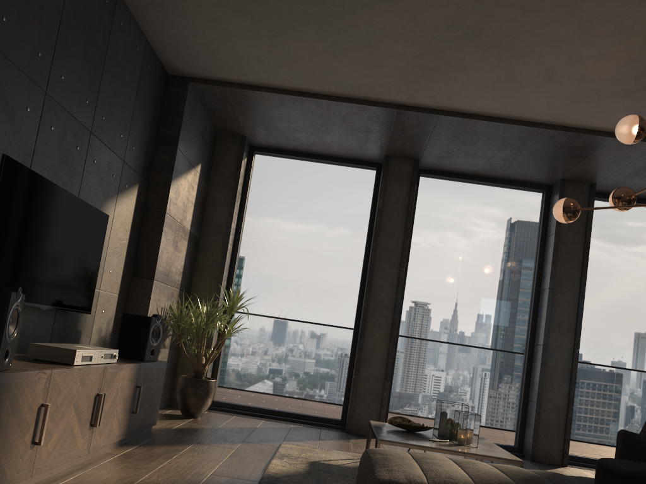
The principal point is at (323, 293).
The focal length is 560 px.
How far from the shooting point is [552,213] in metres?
6.11

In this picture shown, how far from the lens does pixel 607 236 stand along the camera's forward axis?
623cm

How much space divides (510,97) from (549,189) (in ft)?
6.76

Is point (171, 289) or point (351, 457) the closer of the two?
point (351, 457)

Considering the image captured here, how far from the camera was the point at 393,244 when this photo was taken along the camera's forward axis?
6000mm

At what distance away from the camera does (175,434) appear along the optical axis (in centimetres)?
437

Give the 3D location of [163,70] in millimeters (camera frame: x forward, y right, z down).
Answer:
(4860, -1390, -1940)

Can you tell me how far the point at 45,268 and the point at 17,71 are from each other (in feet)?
3.52

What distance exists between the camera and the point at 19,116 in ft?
9.68

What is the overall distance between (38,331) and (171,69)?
267 centimetres

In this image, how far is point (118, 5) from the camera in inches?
152

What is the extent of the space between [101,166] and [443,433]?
309 cm

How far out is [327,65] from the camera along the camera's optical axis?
175 inches

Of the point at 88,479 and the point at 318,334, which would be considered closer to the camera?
the point at 88,479

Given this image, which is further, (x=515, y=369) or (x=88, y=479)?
(x=515, y=369)

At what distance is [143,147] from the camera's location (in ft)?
15.3

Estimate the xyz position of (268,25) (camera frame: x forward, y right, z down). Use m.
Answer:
(3.99, -0.39, -1.92)

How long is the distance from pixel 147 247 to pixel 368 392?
2664 mm

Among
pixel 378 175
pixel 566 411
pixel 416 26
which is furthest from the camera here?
pixel 378 175

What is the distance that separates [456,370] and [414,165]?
7.51 feet

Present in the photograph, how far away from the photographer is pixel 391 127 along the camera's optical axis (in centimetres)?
532

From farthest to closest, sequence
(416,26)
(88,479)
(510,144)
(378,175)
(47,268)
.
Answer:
(378,175) → (510,144) → (416,26) → (47,268) → (88,479)

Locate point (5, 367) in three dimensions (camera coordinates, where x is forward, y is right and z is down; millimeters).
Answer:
(2326, -1326, 310)
